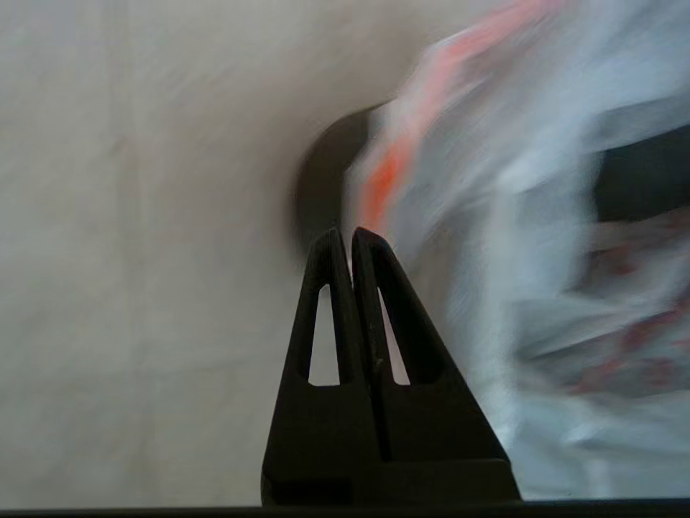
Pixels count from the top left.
Operator: How much distance separates the camera from point column 269, row 352?
Robot: 44.4 cm
Operator: How far is point column 88, row 185 away from point column 83, row 38?
Robot: 10.8 cm
Operator: What's the camera depth reading for point column 50, row 82?
Robot: 32.8 cm
Operator: depth of point column 88, row 185
Robot: 35.1 cm
Operator: How far apart are point column 50, row 82 and point column 127, row 453 in real space, point to point?
Robot: 31.5 cm
Operator: Is point column 127, row 453 in excess of 90 cm from the lens?
Robot: No
